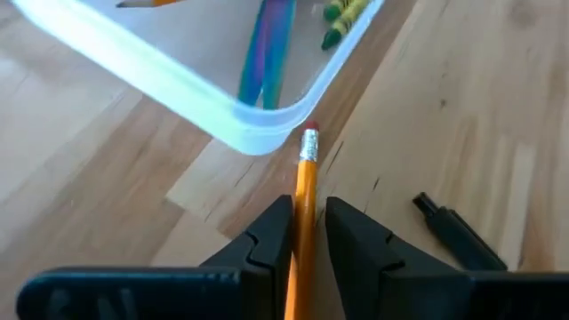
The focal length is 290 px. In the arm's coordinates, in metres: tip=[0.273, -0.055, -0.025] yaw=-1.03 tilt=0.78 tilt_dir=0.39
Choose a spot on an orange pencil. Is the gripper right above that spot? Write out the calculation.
Orange pencil: at (306, 181)
Spot straight below the gripper: (312, 212)
Offset right in the image ~ -0.007 m
Offset up in the image ~ 0.005 m
Image right, in the arm's axes = (cos(yaw), sin(yaw)) = (cos(-1.03), sin(-1.03)) = (0.515, -0.857)
Image up, in the arm's axes = (-sin(yaw), cos(yaw)) = (0.857, 0.515)
Move = offset right * image right + offset up * image up = -0.007 * (0.515, -0.857) + 0.005 * (0.857, 0.515) = (0.001, 0.009) m
Goal = tip + move = (0.273, -0.055) + (0.001, 0.009) = (0.274, -0.046) m
Length of the move = sqrt(0.001**2 + 0.009**2) = 0.009 m
Lined up (within 0.02 m)? 0.009 < 0.02, so yes
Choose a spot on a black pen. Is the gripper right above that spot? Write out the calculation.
Black pen: at (458, 236)
Spot straight below the gripper: (312, 212)
Offset right in the image ~ 0.042 m
Offset up in the image ~ -0.011 m
Image right, in the arm's axes = (cos(yaw), sin(yaw)) = (cos(-1.03), sin(-1.03)) = (0.515, -0.857)
Image up, in the arm's axes = (-sin(yaw), cos(yaw)) = (0.857, 0.515)
Move = offset right * image right + offset up * image up = 0.042 * (0.515, -0.857) + (-0.011) * (0.857, 0.515) = (0.012, -0.042) m
Goal = tip + move = (0.273, -0.055) + (0.012, -0.042) = (0.285, -0.097) m
Length of the move = sqrt(0.012**2 + (-0.042)**2) = 0.044 m
Lined up (within 0.02 m)? 0.044 >= 0.02, so no
